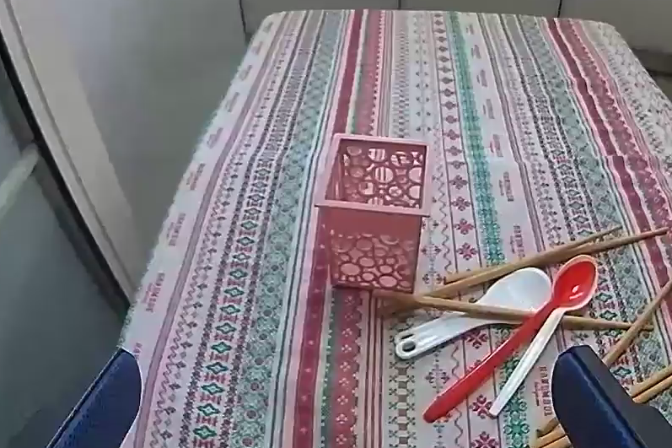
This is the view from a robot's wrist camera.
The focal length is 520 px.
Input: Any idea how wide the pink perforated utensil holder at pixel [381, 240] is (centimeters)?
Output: about 7.2 centimeters
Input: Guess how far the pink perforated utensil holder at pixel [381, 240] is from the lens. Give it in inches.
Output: about 14.6 inches
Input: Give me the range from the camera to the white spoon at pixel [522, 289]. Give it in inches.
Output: about 16.0 inches
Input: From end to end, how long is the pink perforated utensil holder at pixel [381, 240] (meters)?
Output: about 0.121 meters
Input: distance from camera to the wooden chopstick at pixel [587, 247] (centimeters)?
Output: about 43.6 centimeters
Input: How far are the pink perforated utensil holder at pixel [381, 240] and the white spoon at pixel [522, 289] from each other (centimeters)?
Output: about 13.2 centimeters
